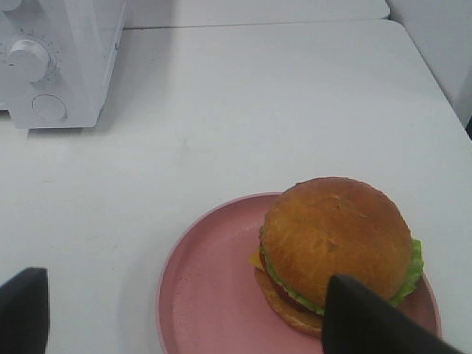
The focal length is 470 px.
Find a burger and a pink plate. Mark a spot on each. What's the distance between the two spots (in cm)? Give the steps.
Burger: pixel (334, 255), depth ≈ 29.5 cm
Pink plate: pixel (210, 349), depth ≈ 34.6 cm
Offset in the image plane ≈ 10.8 cm
Depth offset = 34.6 - 29.5 = 5.1 cm
Straight-line distance = √(offset in the image plane² + depth offset²) = √(10.8² + 5.1²) = 11.9 cm
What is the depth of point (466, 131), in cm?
51.0
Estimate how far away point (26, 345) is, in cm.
10.2
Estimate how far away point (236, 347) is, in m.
0.347
